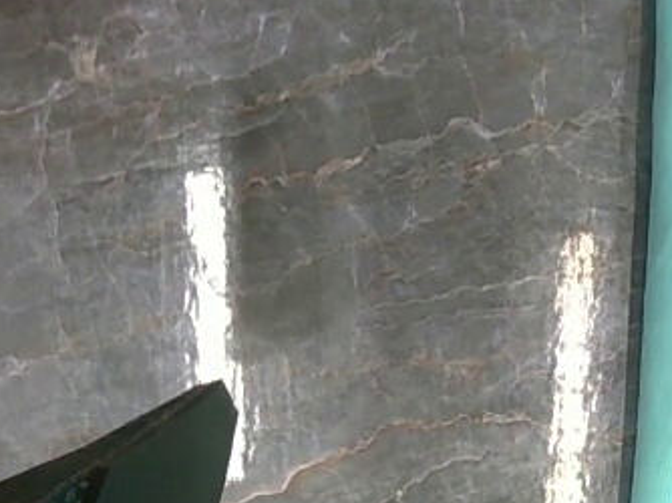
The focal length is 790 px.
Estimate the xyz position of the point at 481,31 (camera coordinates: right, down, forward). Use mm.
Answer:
(38, -57, 203)

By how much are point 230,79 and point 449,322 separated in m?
0.085

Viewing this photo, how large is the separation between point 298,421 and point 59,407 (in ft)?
0.210

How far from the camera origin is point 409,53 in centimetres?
20.5

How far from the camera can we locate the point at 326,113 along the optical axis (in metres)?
0.208

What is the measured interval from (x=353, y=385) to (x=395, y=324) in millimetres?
21

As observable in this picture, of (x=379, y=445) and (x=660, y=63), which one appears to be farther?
(x=379, y=445)

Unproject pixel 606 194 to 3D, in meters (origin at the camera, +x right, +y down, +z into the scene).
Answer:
(0.074, -0.016, 0.209)

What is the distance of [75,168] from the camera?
213mm

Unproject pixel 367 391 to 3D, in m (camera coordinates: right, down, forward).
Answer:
(0.009, 0.039, 0.221)

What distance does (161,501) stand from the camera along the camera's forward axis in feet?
0.392

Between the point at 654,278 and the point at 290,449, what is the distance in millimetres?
114

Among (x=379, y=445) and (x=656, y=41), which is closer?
(x=656, y=41)

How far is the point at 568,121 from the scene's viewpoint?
0.206 meters

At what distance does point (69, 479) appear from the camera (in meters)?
0.100

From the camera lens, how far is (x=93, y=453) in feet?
0.366

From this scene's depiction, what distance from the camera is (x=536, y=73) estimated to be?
0.671 feet

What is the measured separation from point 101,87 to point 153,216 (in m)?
0.034

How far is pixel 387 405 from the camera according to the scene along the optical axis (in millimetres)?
221

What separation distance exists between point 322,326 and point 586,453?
0.086m

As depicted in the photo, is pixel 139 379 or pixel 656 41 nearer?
pixel 656 41
